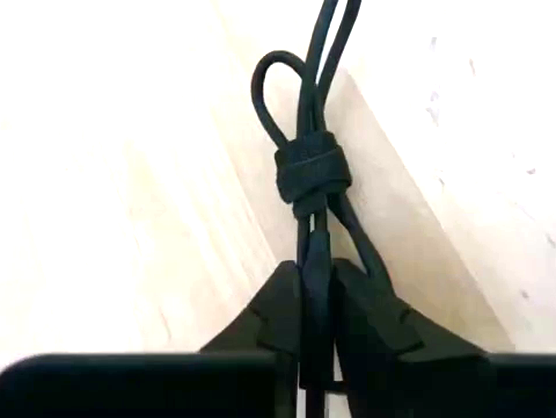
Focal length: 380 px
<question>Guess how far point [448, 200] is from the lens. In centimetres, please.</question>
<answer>8.7 cm</answer>
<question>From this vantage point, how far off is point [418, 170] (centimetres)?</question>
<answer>8.9 cm</answer>
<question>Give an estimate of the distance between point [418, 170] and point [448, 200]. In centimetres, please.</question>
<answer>1.0 cm</answer>
